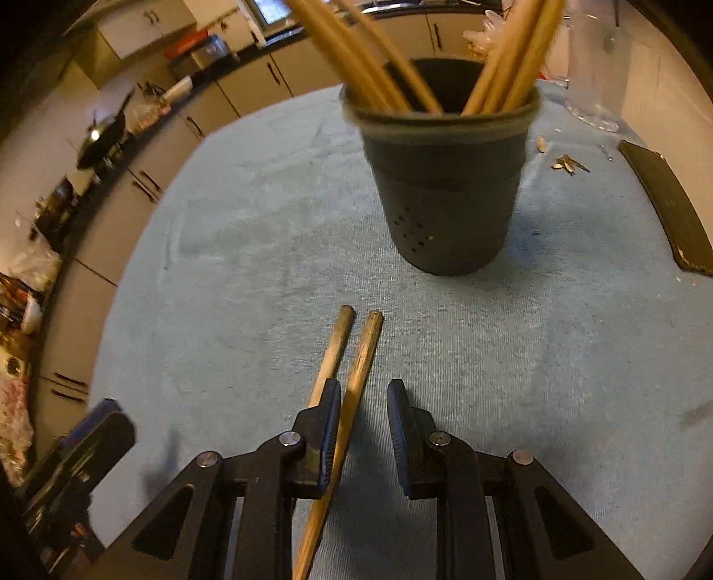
Please tell me the depth of the dark utensil cup @ (450, 188) as seen from the camera. Reply in plain English.

Estimated at 3.6 inches.

Depth estimate for the surface at (329, 459), please. Reply in plain English.

Somewhere near 3.2 inches.

Checking: how far is the surface at (545, 451) from my camera right now? Reply in plain English.

The camera is 4.0 inches from the surface at (545, 451).

Does the surface at (253, 168) lie beyond 5 inches of the camera? True or false?

True

Say whether the surface at (256, 405) sits closer to the lens than the surface at (408, 474) does. True or false?

False

Depth of the surface at (299, 313) from the viewer? Reply in plain English.

6.6 inches, roughly.

